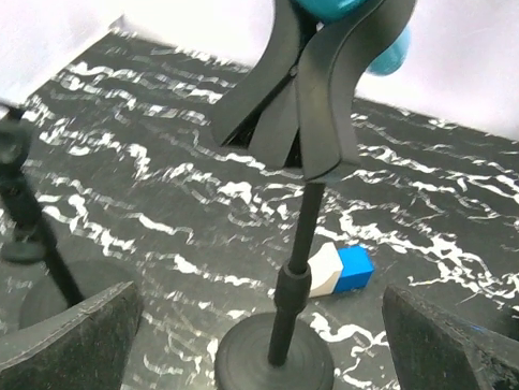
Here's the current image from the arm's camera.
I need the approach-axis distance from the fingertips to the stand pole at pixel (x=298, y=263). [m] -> Approximately 0.080 m.
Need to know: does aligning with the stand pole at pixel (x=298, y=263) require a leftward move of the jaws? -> Nope
